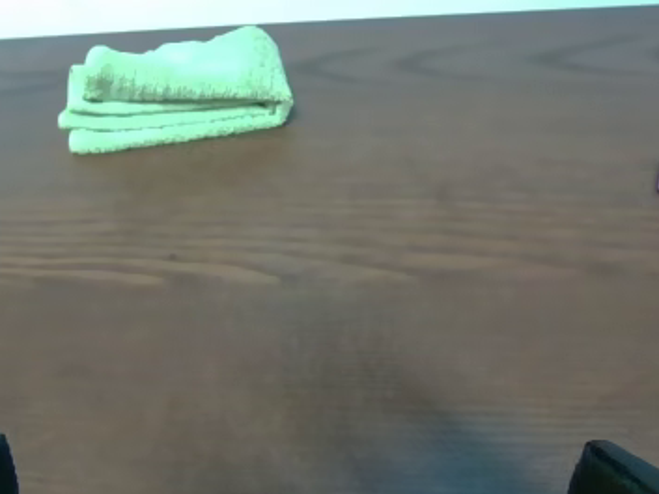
Checking the spot at <588, 271> against the lime-green cloth seen at <180, 88>, the one with less depth is the spot at <588, 271>.
From the lime-green cloth seen at <180, 88> to the spot at <417, 224> it is 19.0 cm.
Behind the spot at <411, 429>, at a greater camera distance, sits the spot at <462, 142>, by 16.3 cm.
Depth-wise, of the spot at <417, 224> and the spot at <551, 370>, the nearer is the spot at <551, 370>.
